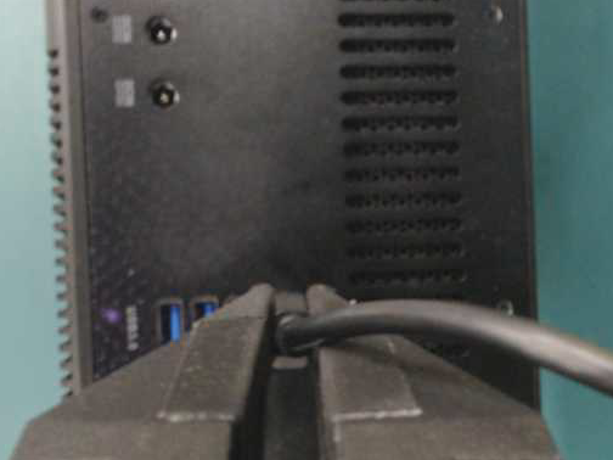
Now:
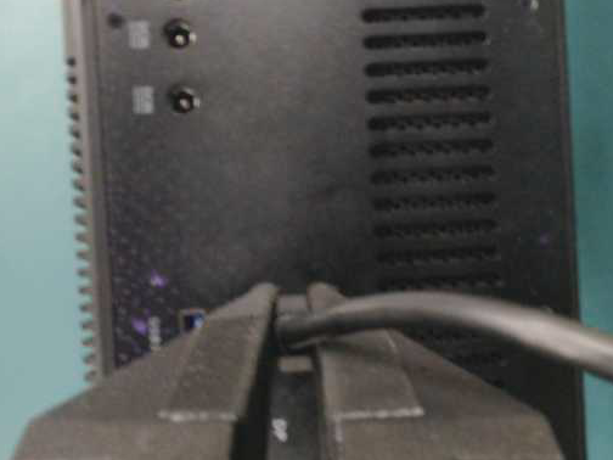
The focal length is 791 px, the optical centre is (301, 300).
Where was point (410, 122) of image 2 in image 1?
[382, 123]
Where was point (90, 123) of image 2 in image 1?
[72, 114]
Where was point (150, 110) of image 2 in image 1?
[131, 103]
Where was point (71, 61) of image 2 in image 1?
[53, 53]
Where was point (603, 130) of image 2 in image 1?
[553, 138]
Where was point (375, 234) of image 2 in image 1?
[346, 229]
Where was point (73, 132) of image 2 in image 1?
[54, 123]
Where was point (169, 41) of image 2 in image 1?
[151, 37]
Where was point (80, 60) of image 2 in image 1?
[63, 51]
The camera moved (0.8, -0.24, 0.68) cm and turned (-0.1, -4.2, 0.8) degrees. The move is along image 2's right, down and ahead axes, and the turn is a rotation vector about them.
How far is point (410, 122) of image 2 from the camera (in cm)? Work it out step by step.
Match in image 1: (382, 123)
Lens distortion: small
With the camera's turn undone = (382, 123) rotated by (0.1, 4.2, -0.8) degrees = (439, 118)
Parallax in x = 439 - 410 = 29 px
Pixels from centre = 439 - 301 = 138 px
Depth = (focal length · move right - pixels from centre · move ahead) / parallax = (791 · 0.8 - 138 · 0.68) / 29 = (632.8 - 93.84) / 29 = 538.96 / 29 = 18.6 cm
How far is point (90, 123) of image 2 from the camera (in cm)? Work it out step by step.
Match in image 1: (72, 114)
Lens distortion: small
With the camera's turn undone = (72, 114) rotated by (0.1, 4.2, -0.8) degrees = (131, 119)
Parallax in x = 131 - 90 = 41 px
Pixels from centre = 131 - 301 = -170 px
Depth = (focal length · move right - pixels from centre · move ahead) / parallax = (791 · 0.8 - (-170) · 0.68) / 41 = (632.8 - (-115.6)) / 41 = 748.4 / 41 = 18.3 cm
